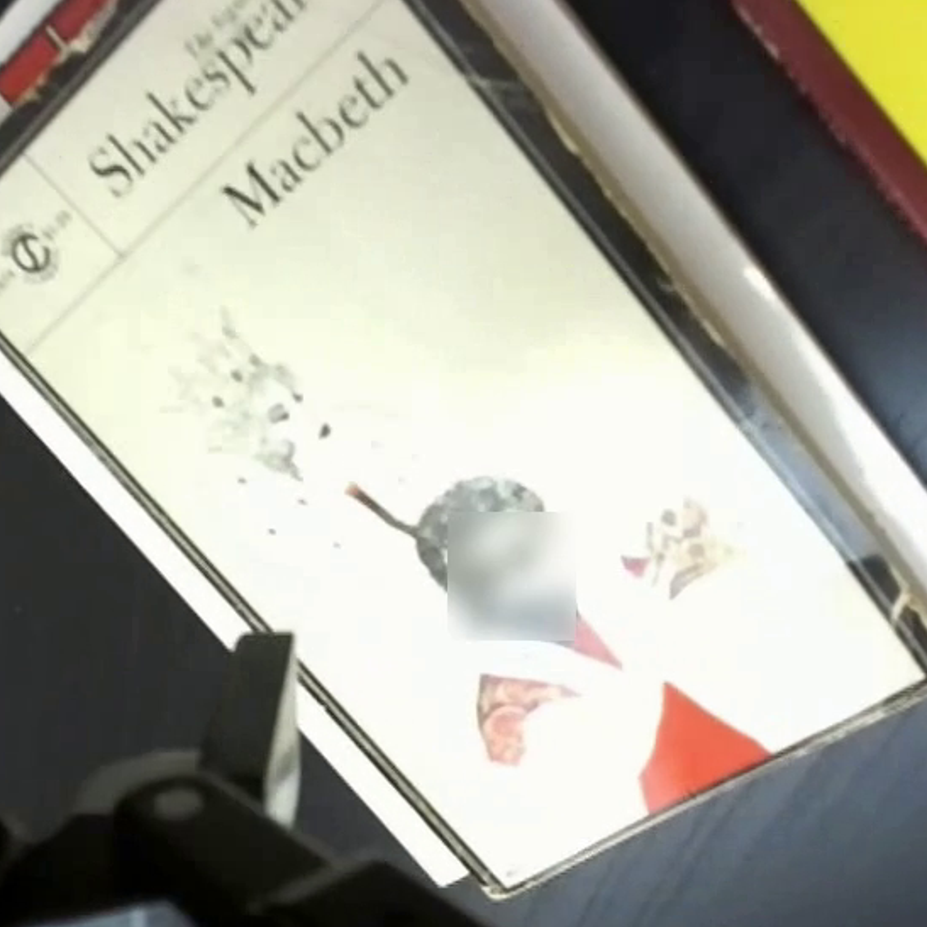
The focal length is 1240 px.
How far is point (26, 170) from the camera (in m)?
0.24
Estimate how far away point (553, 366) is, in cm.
23.7
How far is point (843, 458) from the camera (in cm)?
23.3
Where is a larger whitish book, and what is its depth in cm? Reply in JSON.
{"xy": [244, 207], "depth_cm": 23.8}
